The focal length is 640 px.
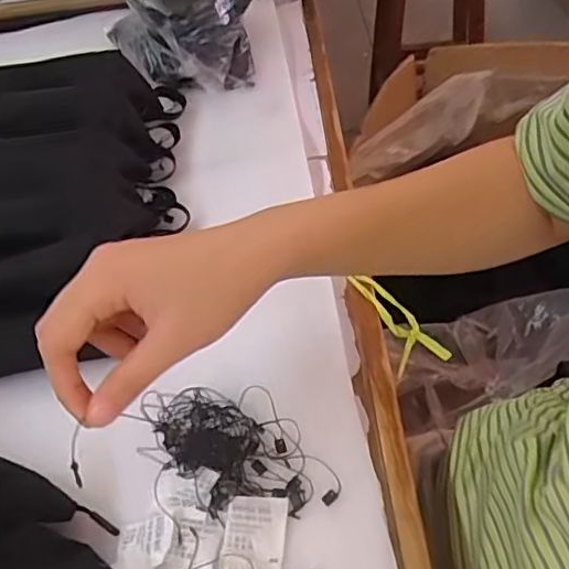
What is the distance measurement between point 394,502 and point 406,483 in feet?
0.05

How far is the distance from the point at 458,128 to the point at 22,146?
2.148ft

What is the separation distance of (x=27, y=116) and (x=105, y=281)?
1.185 ft

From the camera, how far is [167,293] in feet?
1.00

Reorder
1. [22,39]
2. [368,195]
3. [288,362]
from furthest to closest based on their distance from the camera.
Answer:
1. [22,39]
2. [288,362]
3. [368,195]

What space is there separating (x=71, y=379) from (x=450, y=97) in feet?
2.76

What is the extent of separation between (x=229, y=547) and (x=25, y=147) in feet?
1.25

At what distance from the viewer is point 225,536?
406mm

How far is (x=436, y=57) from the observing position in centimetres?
102.4

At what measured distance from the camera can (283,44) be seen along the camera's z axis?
0.79 metres

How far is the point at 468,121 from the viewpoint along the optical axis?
101.8 centimetres

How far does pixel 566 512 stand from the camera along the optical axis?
333mm

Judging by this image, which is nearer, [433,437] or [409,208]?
[409,208]

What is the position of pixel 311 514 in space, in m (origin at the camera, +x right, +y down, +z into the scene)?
(0.018, 0.152, 0.414)

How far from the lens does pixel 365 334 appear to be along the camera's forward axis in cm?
50.4

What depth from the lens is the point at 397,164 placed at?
2.909 feet

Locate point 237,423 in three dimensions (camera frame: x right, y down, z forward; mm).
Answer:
(-33, 99, 446)

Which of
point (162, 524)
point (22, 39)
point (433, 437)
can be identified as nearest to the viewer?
point (162, 524)

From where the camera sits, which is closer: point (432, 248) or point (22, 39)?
point (432, 248)

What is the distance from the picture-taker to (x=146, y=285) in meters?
0.30

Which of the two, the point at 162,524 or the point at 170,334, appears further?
the point at 162,524

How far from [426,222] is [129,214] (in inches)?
11.26

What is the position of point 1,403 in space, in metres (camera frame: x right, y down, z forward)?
(-0.220, 0.093, 0.498)
